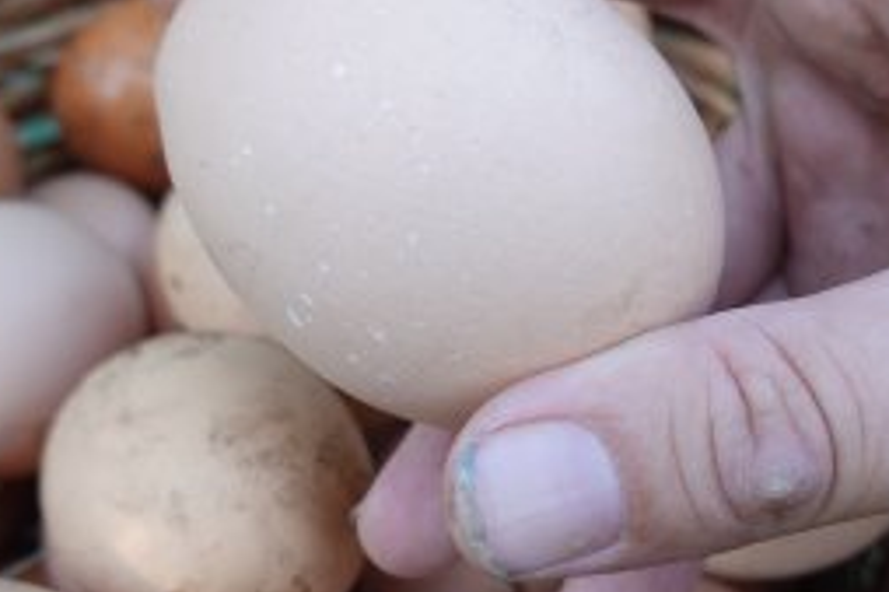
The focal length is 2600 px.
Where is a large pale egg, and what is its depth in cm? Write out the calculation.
Position in the image: (435, 159)
Edges: (169, 33), (708, 292)
Size in pixels = sqrt((708 - 169)^2 + (292 - 33)^2) = 598 px
Physical size ≈ 7.0 cm
Depth = focal length * physical size / size in pixels = 2600 * 7.0 / 598 = 30.4 cm
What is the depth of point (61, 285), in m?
0.399
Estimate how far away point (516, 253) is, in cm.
30.2
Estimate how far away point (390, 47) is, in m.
0.304
